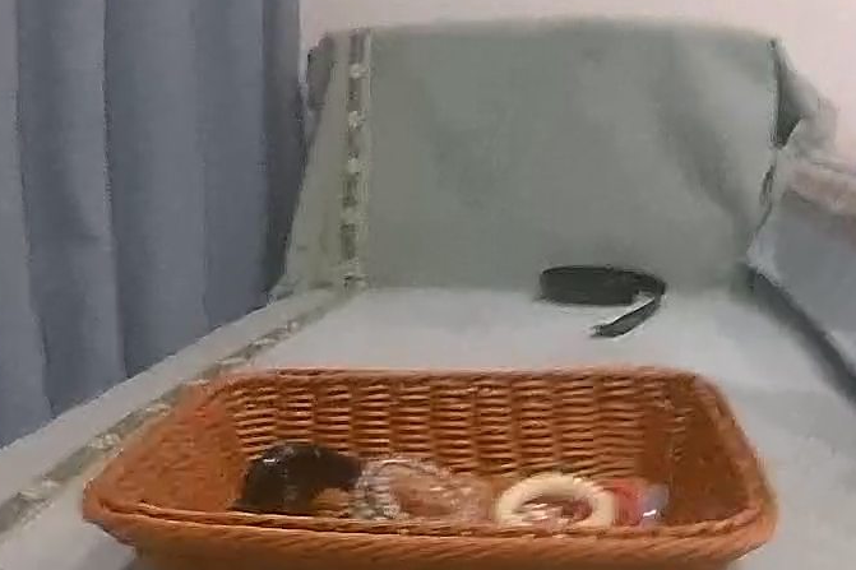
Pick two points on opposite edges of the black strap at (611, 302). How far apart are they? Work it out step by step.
Physical span ~ 15.0 cm
Edges: (554, 302), (660, 302)
Apparent span = 660 - 554 = 106 px
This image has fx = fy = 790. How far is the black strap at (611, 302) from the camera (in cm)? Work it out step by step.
Depth = focal length * physical span / apparent span = 790 * 15.0 / 106 = 111.8 cm
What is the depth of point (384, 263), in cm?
122.6
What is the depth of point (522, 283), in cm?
120.0
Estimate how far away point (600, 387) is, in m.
0.440
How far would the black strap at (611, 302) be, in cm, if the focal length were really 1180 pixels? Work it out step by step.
Depth = focal length * physical span / apparent span = 1180 * 15.0 / 106 = 167.0 cm
